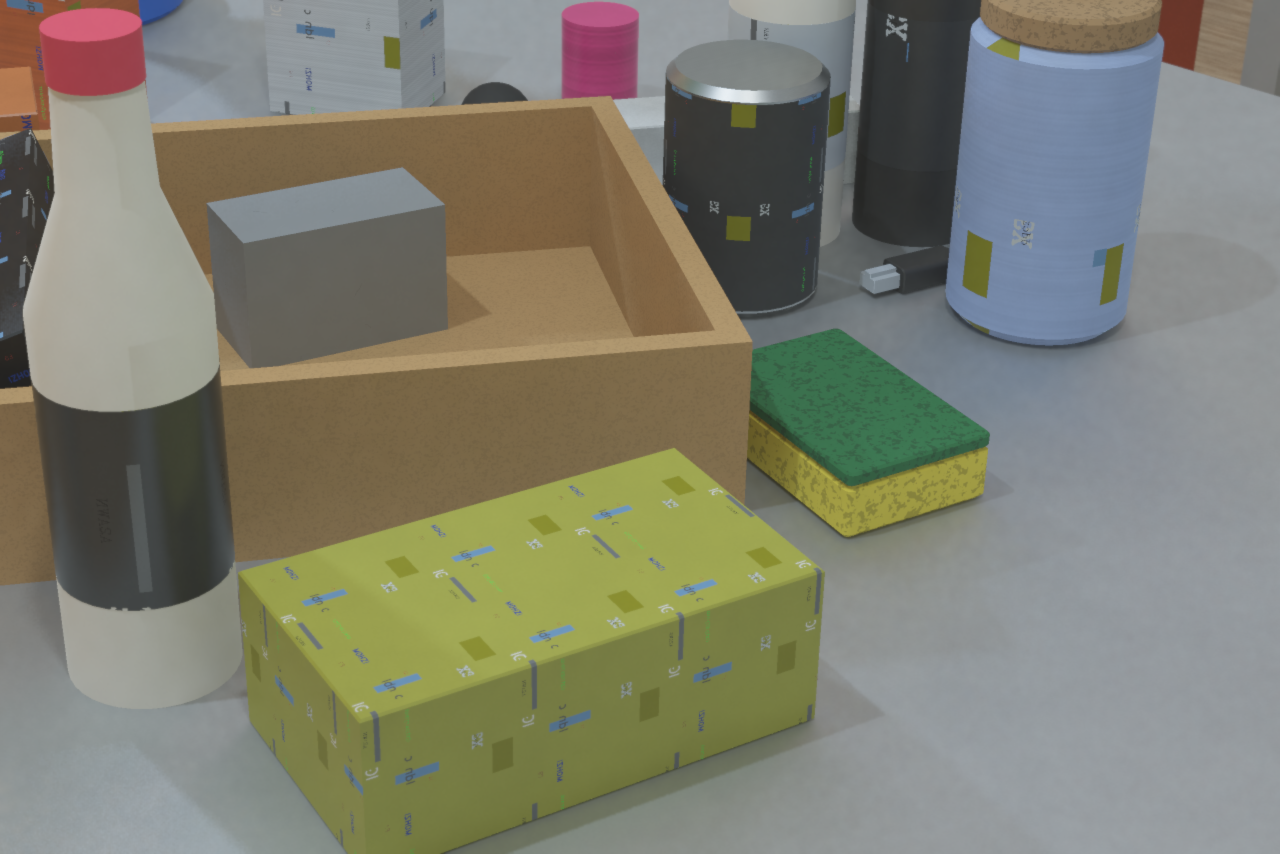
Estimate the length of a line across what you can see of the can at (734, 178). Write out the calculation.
True size ≈ 7.2 cm
Endpoints: (663, 176), (823, 181)
Size in the image = √((823 - 663)² + (181 - 176)²) = 160 px
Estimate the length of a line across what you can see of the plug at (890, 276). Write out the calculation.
True size ≈ 4.4 cm
Endpoints: (860, 284), (947, 262)
Size in the image = √((947 - 860)² + (284 - 262)²) = 90 px
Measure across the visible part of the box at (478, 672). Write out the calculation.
True size ≈ 19.3 cm
Endpoints: (261, 734), (824, 574)
Size in the image = √((824 - 261)² + (734 - 574)²) = 585 px
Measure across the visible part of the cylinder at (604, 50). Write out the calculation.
True size ≈ 4.1 cm
Endpoints: (562, 50), (637, 51)
Size in the image = √((637 - 562)² + (51 - 50)²) = 75 px
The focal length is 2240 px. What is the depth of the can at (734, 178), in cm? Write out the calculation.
Depth = focal length · true size / size in the image = 2240 · 7.2 / 160 = 100.8 cm
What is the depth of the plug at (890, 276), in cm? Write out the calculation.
Depth = focal length · true size / size in the image = 2240 · 4.4 / 90 = 109.5 cm
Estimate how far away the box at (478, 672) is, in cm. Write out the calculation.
Depth = focal length · true size / size in the image = 2240 · 19.3 / 585 = 73.9 cm
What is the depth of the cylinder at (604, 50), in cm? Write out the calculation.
Depth = focal length · true size / size in the image = 2240 · 4.1 / 75 = 122.5 cm
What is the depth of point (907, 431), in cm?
87.8
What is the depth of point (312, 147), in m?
1.031
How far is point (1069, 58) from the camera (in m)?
0.941
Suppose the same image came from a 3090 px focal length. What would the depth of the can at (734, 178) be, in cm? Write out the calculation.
Depth = focal length · true size / size in the image = 3090 · 7.2 / 160 = 139.1 cm
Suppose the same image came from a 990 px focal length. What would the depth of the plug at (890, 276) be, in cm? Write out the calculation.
Depth = focal length · true size / size in the image = 990 · 4.4 / 90 = 48.4 cm
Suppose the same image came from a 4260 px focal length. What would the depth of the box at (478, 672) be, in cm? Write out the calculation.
Depth = focal length · true size / size in the image = 4260 · 19.3 / 585 = 140.5 cm
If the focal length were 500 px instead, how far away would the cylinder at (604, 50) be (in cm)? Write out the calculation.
Depth = focal length · true size / size in the image = 500 · 4.1 / 75 = 27.3 cm
